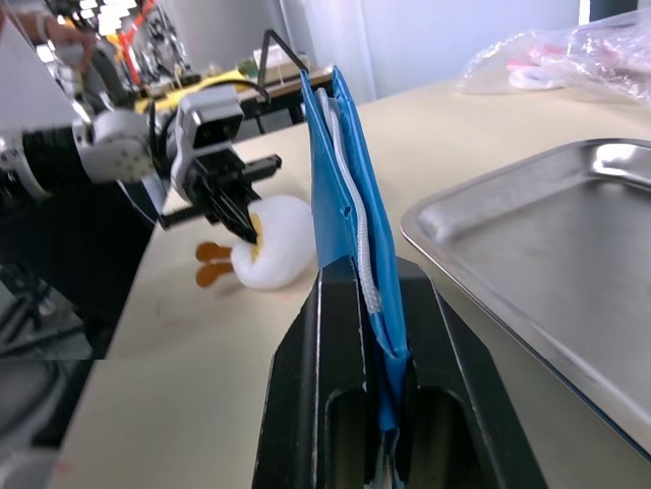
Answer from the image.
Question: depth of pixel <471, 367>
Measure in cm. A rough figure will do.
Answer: 6 cm.

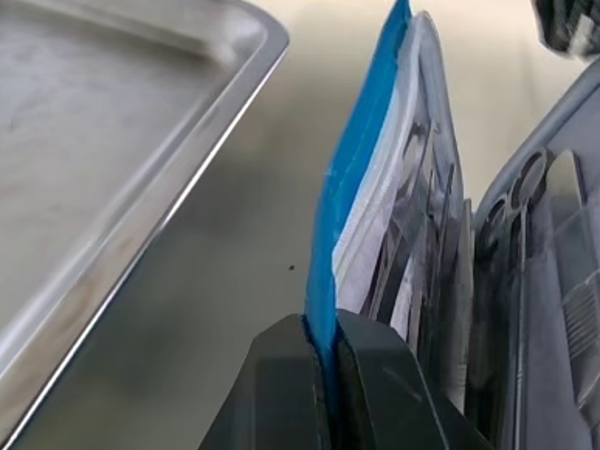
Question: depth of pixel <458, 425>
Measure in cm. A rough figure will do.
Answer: 7 cm.

